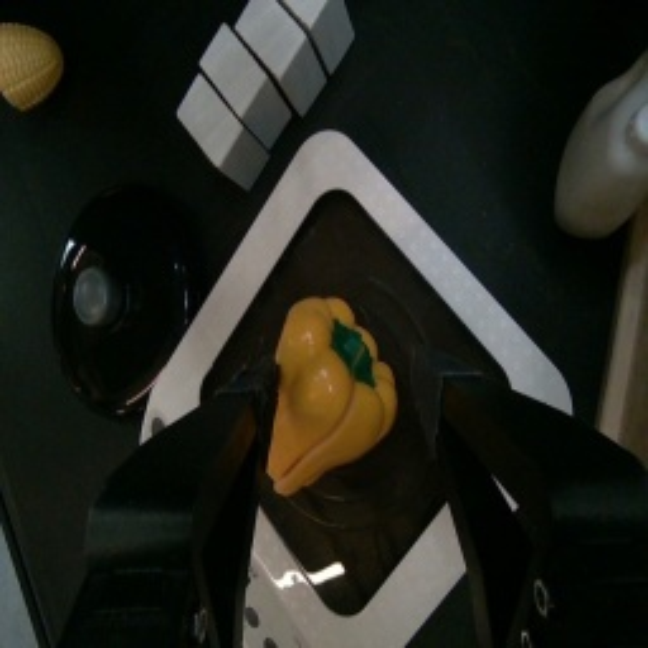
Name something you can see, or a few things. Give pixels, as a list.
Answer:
- stov [383, 216]
- white bottle [608, 140]
- squash [325, 386]

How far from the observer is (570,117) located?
0.199 m
